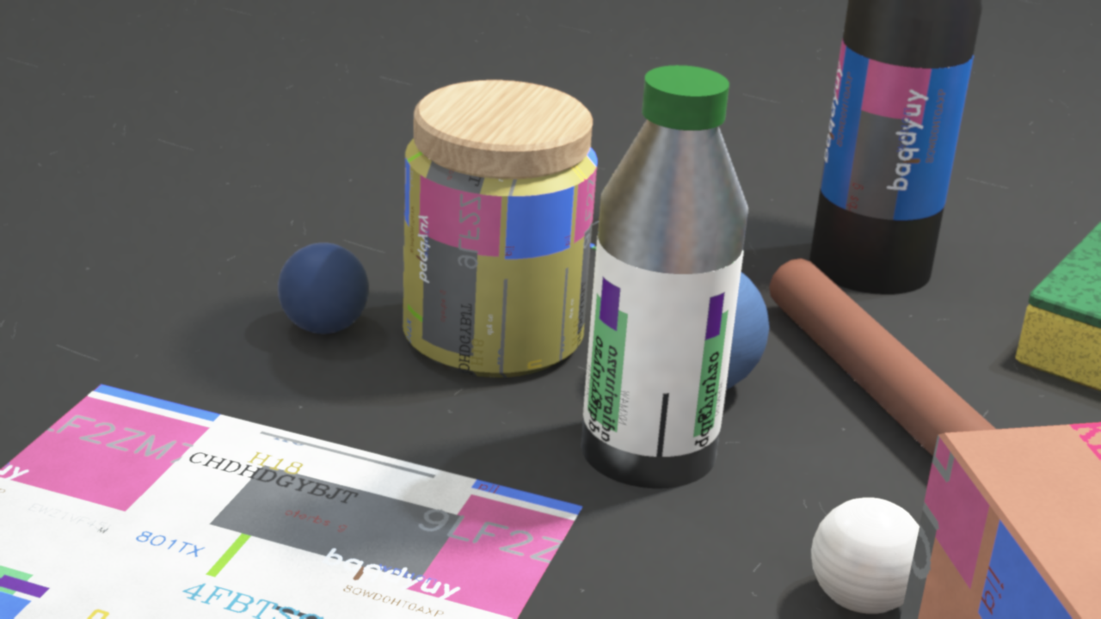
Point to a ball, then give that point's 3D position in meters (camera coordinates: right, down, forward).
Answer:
[323, 288], at (-0.097, -0.009, 0.700)

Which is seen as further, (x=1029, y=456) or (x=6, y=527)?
(x=6, y=527)

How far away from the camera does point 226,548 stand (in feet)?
1.93

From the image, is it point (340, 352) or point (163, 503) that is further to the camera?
point (340, 352)

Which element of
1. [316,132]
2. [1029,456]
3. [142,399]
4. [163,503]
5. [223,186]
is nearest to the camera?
[1029,456]

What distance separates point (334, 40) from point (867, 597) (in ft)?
2.02

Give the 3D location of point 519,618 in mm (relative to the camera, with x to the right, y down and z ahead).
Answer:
(-10, 106, 563)

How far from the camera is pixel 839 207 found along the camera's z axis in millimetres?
778

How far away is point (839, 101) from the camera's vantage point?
76.4 cm

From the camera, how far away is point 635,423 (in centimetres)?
62.2

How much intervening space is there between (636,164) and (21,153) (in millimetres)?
424

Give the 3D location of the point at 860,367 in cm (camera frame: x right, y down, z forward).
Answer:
(13.1, 2.5, 69.5)

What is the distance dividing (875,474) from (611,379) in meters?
0.12

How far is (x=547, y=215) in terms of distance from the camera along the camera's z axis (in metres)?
0.66

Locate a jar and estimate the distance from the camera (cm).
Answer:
(497, 227), 66.0 cm

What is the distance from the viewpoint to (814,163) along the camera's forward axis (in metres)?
0.92

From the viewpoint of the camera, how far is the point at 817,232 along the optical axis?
800 millimetres

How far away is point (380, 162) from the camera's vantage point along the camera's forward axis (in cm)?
89.1

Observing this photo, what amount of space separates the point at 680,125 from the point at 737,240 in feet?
0.16
